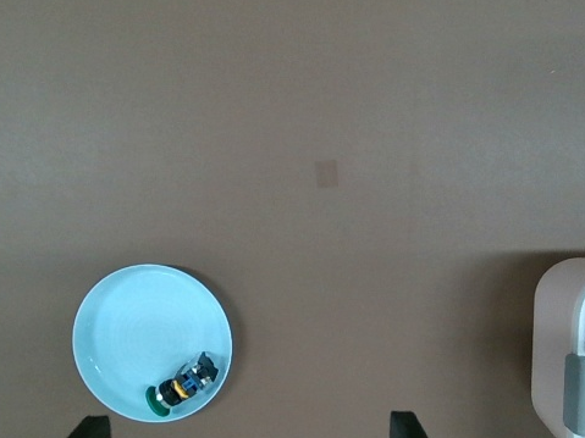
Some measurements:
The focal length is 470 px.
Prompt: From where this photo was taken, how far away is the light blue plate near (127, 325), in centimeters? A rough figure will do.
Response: Somewhere near 54 cm.

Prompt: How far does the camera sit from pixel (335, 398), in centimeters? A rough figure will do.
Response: It's 54 cm away.

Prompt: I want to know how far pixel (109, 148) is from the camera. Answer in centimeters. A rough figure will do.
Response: Approximately 54 cm.

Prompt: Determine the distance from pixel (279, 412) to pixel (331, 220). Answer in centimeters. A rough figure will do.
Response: Roughly 23 cm.

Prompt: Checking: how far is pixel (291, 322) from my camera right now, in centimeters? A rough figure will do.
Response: 54 cm or so.

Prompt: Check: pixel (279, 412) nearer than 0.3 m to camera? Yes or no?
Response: no

